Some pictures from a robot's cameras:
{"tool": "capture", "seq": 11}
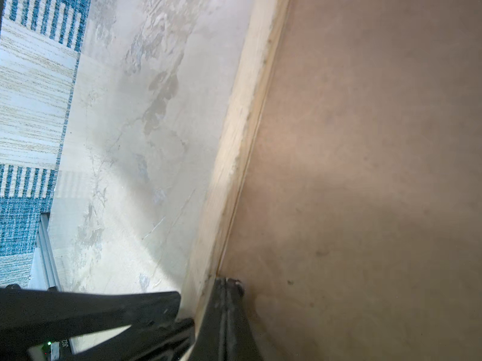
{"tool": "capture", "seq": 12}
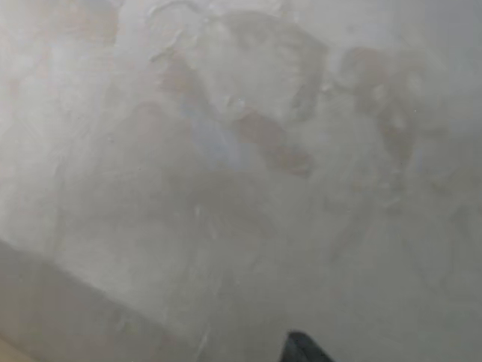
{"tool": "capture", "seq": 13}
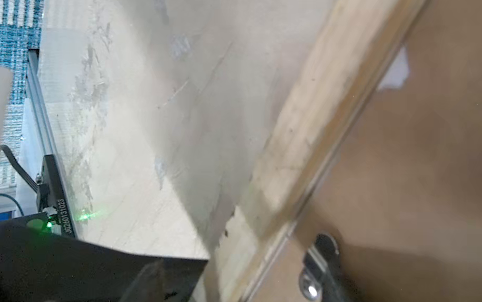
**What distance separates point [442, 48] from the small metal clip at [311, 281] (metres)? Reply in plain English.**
Somewhere around 0.071 meters.

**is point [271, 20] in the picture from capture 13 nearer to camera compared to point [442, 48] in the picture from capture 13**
No.

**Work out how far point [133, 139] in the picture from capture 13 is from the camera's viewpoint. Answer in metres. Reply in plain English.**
Estimated at 0.240 meters.

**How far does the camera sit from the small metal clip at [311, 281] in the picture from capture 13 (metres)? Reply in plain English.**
0.112 meters from the camera.

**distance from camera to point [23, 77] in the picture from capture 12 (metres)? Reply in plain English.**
Somewhere near 0.121 meters.

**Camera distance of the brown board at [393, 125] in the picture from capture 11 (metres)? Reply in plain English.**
About 0.072 meters from the camera.

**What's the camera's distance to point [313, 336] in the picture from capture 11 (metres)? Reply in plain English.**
Around 0.080 meters.

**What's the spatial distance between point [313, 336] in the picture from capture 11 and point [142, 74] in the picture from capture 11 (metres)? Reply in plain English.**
My estimate is 0.229 meters.

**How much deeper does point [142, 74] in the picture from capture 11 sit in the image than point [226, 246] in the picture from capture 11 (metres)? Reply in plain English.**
0.091 meters.

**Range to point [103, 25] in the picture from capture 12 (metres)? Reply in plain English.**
Close to 0.124 meters.

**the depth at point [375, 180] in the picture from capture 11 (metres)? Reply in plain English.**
About 0.073 meters.

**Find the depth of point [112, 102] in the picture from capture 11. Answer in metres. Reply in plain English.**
0.236 meters or so.

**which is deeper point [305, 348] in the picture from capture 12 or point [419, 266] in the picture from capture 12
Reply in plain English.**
Point [419, 266] in the picture from capture 12 is the farther one.

